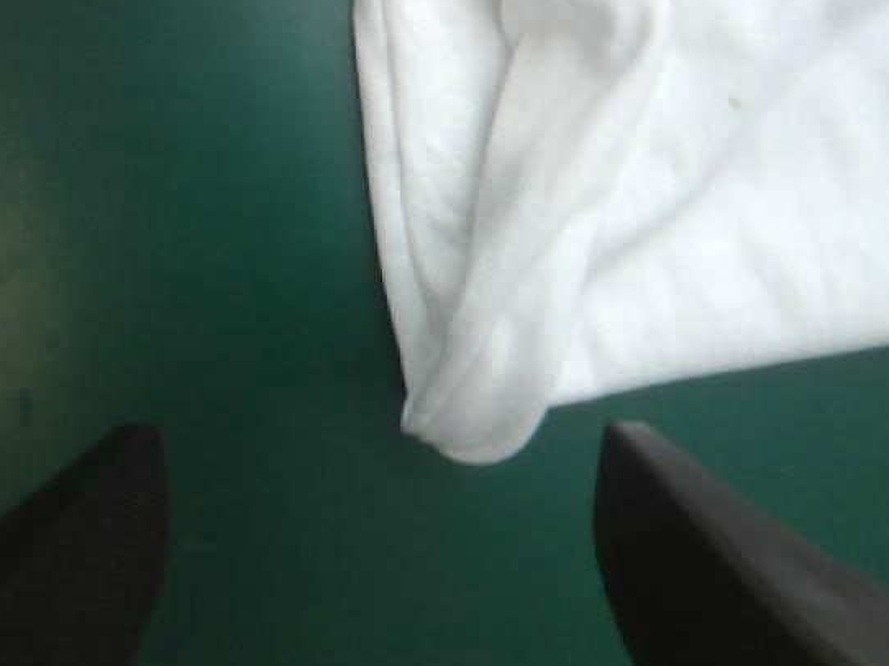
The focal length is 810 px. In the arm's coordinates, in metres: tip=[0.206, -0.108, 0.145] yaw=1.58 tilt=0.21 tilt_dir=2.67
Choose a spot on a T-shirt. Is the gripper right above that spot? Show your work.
T-shirt: at (469, 427)
Going straight down, the gripper lands at: (357, 357)
Error right in the picture ≈ 0.021 m
Error up in the picture ≈ -0.011 m
Picture right, in the arm's axes = (cos(yaw), sin(yaw)) = (cos(1.58), sin(1.58)) = (-0.009, 1.000)
Picture up, in the arm's axes = (-sin(yaw), cos(yaw)) = (-1.000, -0.009)
Move = error right × picture right + error up × picture up = 0.021 × (-0.009, 1.000) + (-0.011) × (-1.000, -0.009) = (0.011, 0.021) m
New position = tip + move = (0.206, -0.108) + (0.011, 0.021) = (0.217, -0.087) m
Distance to move = √(0.011² + 0.021²) = 0.024 m
Lined up (within 0.02 m)? 0.024 ≥ 0.02, so no
